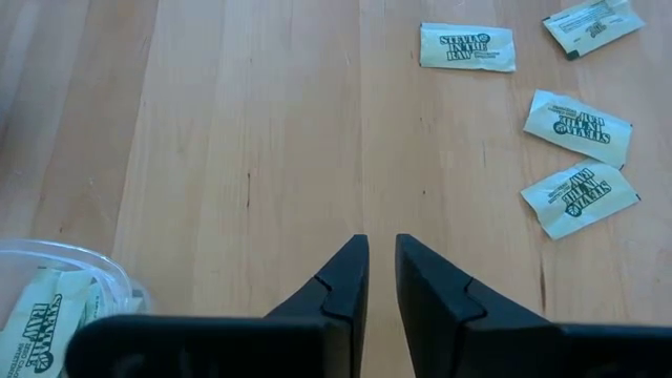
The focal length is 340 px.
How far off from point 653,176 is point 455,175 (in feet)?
0.393

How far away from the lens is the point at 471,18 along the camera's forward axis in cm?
23.4

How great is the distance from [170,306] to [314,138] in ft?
0.403

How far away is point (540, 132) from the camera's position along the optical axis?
8.21 inches

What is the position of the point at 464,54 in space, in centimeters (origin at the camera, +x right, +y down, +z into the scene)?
(8.3, -9.2, 22.5)

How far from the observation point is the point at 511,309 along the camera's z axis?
61mm

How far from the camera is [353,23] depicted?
9.15 inches

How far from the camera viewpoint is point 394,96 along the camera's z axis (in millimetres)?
216

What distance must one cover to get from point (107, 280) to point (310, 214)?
0.101m

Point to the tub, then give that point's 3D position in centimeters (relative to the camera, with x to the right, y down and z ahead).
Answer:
(43, 305), at (-13.8, 5.3, 15.7)

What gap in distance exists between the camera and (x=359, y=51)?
0.226 m

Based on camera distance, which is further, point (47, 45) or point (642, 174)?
point (47, 45)

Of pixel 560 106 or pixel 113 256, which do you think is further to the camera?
pixel 560 106

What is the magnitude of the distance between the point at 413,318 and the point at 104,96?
233mm

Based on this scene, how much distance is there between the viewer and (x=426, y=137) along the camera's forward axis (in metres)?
0.208

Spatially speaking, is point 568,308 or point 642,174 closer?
point 568,308

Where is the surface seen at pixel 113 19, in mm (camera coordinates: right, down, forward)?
(-156, -120, 233)

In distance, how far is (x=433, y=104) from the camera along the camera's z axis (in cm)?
21.5
